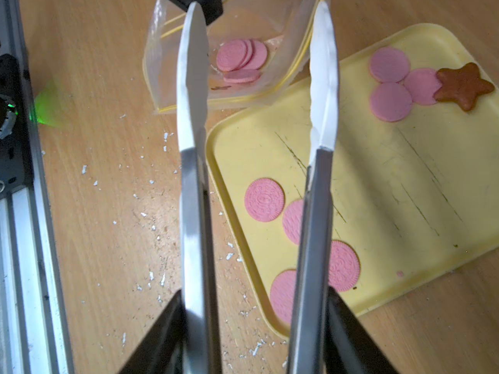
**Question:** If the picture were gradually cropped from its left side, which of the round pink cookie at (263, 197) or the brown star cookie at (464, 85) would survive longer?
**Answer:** the brown star cookie

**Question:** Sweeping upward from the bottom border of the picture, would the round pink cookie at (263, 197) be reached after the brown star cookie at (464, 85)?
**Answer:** no

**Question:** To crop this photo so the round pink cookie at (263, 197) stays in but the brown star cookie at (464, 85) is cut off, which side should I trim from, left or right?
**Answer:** right

